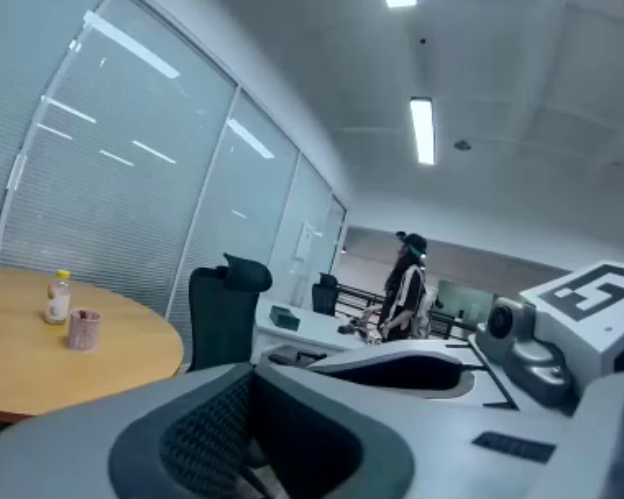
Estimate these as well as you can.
- Is the point at (388,214) nearer than 8 m to the camera or not? Write 1 for yes and 0 for no.
- 1
- Is the point at (61,238) nearer than 0.5 m to the camera or not? Write 1 for yes and 0 for no.
- 0
- Is the point at (279,81) nearer than 5 m to the camera or not? Write 1 for yes and 0 for no.
- 1
